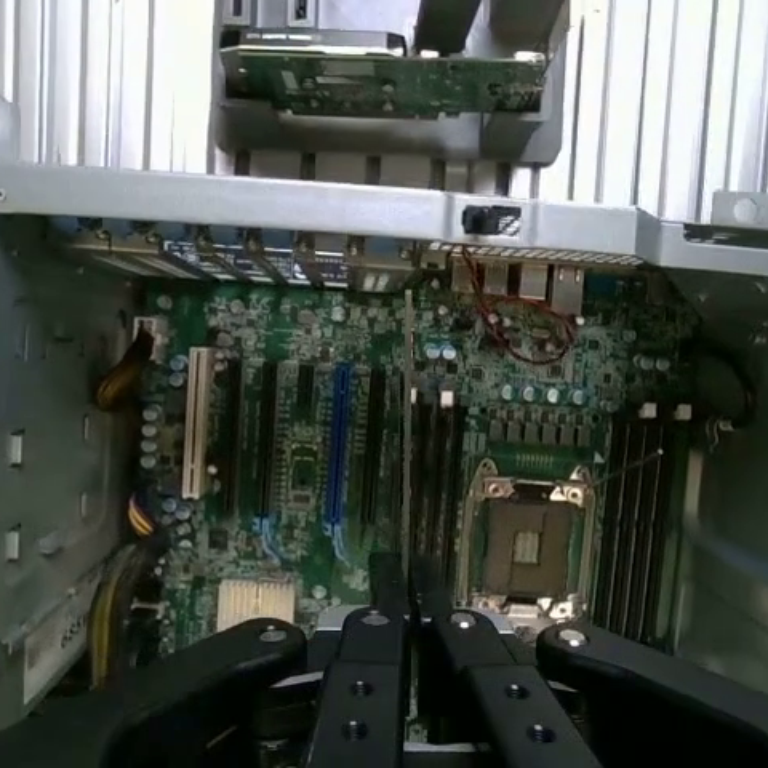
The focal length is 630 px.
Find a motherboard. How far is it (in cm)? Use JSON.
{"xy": [280, 460], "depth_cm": 37.0}
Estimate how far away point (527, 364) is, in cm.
36.6
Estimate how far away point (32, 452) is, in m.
0.260
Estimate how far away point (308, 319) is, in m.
0.364
